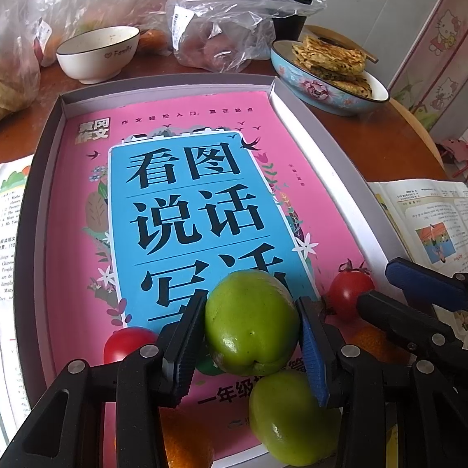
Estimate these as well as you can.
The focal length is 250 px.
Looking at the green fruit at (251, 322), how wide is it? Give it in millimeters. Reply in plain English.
The green fruit at (251, 322) measures 40 millimeters across.

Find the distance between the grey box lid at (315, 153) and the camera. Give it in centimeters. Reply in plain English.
The distance between the lens and the grey box lid at (315, 153) is 21.2 centimeters.

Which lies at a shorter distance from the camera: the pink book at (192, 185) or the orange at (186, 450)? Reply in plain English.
From the camera's viewpoint, the closer of the pink book at (192, 185) and the orange at (186, 450) is the orange.

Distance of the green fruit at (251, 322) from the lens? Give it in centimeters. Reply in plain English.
The distance between the lens and the green fruit at (251, 322) is 9.4 centimeters.

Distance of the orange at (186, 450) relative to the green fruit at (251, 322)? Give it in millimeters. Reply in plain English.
The distance from the green fruit at (251, 322) to the orange at (186, 450) is 59 millimeters.

